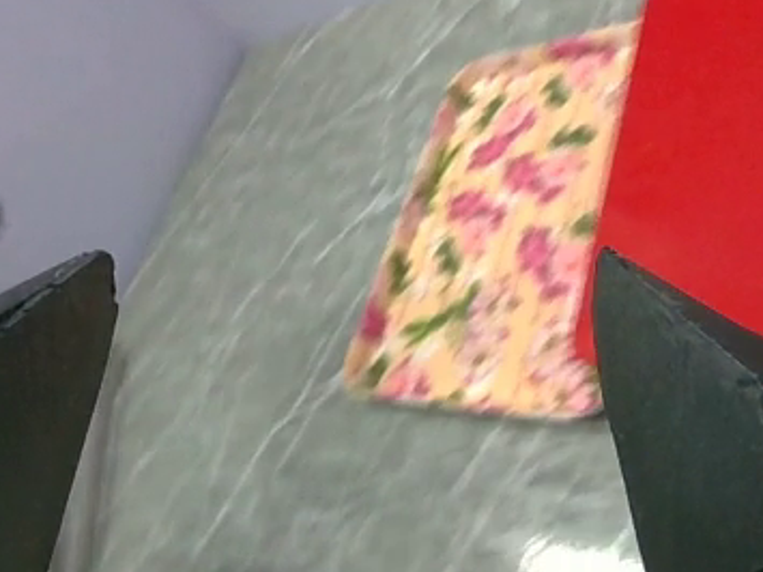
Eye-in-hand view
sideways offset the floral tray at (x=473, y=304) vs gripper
2.7 in right

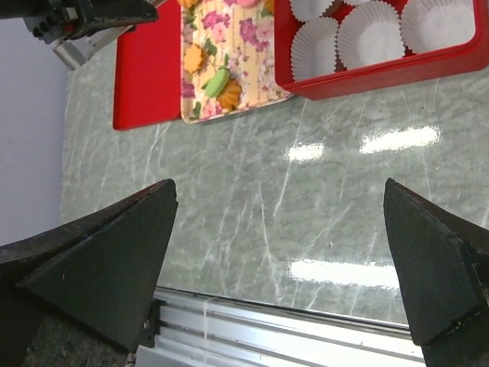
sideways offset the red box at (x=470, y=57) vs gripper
6.0 in right

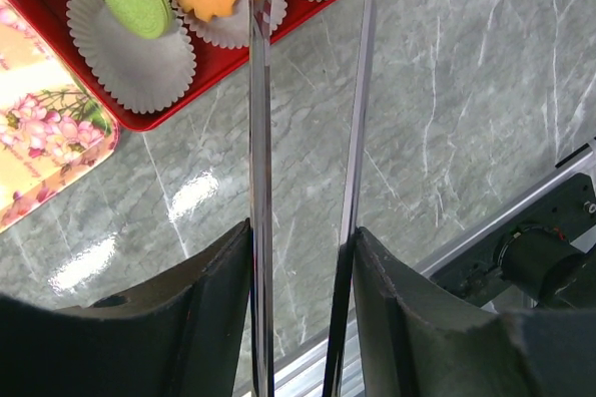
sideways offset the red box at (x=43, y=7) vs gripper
5.8 in left

